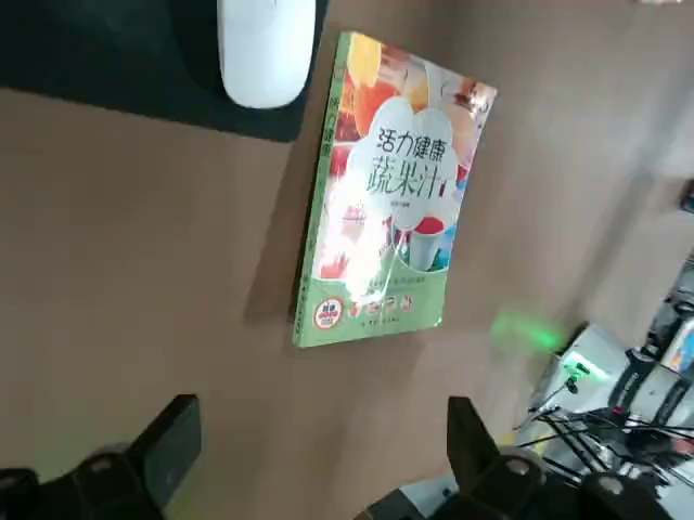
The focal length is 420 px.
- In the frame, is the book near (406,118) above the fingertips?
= yes
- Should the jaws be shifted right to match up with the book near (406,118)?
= yes
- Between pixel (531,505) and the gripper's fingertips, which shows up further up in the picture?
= the gripper's fingertips
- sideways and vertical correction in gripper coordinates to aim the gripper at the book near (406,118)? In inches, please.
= 2.0 to the right, 5.7 up
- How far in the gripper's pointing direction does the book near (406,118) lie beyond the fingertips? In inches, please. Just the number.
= 8.1
